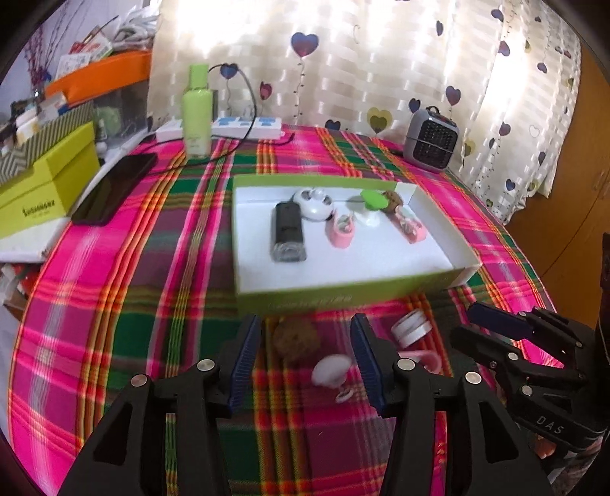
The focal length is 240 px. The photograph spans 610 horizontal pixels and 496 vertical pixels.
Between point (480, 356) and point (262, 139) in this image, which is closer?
point (480, 356)

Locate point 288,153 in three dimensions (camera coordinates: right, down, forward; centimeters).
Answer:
(-2.7, -17.4, 35.9)

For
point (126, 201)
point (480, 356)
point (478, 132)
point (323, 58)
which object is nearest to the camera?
point (480, 356)

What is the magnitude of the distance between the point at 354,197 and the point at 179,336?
9.46 inches

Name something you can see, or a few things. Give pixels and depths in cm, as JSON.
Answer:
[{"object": "brown ball", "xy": [296, 340], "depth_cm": 13.7}, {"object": "white cap", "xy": [331, 368], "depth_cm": 13.0}, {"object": "box", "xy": [343, 296], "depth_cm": 16.3}, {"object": "cloth", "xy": [114, 305], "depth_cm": 14.4}]

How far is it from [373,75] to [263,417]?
2.213 feet

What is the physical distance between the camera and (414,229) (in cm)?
24.1

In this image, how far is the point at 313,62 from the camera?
392 mm

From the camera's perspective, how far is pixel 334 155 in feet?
1.268

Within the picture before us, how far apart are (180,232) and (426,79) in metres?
0.676

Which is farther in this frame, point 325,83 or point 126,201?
point 325,83

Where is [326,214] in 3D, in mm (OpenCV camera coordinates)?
(23, -48, 244)

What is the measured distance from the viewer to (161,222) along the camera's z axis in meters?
0.214

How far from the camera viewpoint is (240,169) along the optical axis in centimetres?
30.2

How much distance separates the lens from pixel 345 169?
0.345 m

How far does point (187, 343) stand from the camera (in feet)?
0.466

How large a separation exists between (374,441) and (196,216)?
256 mm

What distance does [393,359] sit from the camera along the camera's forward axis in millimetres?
80
